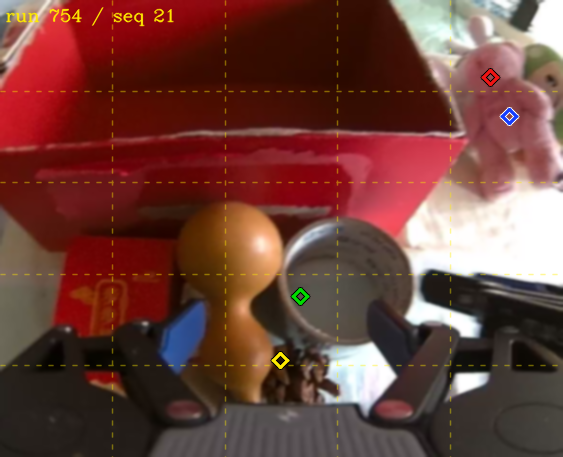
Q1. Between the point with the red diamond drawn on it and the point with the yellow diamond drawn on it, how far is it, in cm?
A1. roughly 29.4 cm

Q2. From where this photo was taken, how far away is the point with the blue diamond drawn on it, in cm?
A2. Around 26.2 cm.

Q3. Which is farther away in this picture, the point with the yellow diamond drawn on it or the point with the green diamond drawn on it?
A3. The farther one is the point with the green diamond drawn on it.

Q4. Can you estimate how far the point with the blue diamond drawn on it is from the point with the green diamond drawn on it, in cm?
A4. 24.3 cm

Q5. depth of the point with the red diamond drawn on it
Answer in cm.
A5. It's 26.2 cm away.

